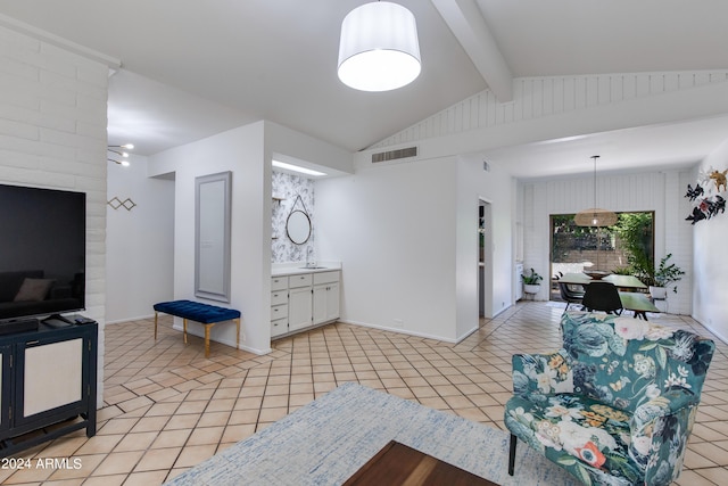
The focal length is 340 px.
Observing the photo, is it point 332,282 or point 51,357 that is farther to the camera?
point 332,282

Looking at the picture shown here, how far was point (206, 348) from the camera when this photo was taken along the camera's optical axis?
3.74 meters

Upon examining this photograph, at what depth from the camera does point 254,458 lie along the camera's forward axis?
2012 mm

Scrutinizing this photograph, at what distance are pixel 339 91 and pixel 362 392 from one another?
9.98ft

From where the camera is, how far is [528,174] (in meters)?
6.79

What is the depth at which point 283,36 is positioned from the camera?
284cm

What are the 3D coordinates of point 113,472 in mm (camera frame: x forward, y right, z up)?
(1890, -1395, -1278)

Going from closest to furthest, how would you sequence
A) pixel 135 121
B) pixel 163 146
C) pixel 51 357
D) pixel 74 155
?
pixel 51 357, pixel 74 155, pixel 135 121, pixel 163 146

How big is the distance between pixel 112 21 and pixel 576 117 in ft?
13.5

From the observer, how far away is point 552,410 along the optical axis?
176cm

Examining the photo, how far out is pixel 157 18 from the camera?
2.43 meters

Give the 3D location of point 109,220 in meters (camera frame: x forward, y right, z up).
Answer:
(5.12, -3.83, 0.34)

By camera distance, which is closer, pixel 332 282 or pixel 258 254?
pixel 258 254

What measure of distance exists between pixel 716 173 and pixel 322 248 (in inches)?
212

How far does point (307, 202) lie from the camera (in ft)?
18.4

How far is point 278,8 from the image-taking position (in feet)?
8.37

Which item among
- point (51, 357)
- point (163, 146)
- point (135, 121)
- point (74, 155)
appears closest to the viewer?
point (51, 357)

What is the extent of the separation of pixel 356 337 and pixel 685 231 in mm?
6369

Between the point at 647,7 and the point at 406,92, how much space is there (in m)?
2.16

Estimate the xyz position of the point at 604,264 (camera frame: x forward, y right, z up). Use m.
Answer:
(7.45, 5.27, -0.47)

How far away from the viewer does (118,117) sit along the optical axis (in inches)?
147

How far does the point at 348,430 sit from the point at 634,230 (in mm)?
7473

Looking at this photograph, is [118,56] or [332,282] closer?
[118,56]
